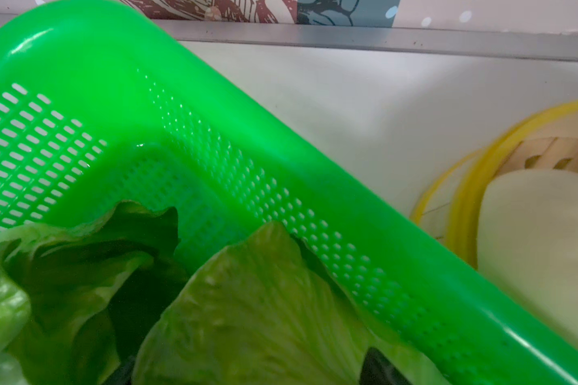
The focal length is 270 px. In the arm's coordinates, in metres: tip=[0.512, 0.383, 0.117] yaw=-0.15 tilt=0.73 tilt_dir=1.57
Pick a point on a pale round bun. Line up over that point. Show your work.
Pale round bun: pixel (556, 261)
Going straight down, the gripper lands at: (273, 323)
Error right in the picture ≈ 0.112 m
Error up in the picture ≈ 0.033 m
Picture right, in the arm's axes = (cos(yaw), sin(yaw)) = (cos(-0.15), sin(-0.15)) = (0.989, -0.149)
Picture up, in the arm's axes = (-sin(yaw), cos(yaw)) = (0.149, 0.989)
Move = error right × picture right + error up × picture up = 0.112 × (0.989, -0.149) + 0.033 × (0.149, 0.989) = (0.116, 0.016) m
New position = tip + move = (0.512, 0.383) + (0.116, 0.016) = (0.628, 0.399) m
Length of the move = √(0.116² + 0.016²) = 0.117 m
Lined up to begin with (within 0.02 m)? 0.117 ≥ 0.02, so no
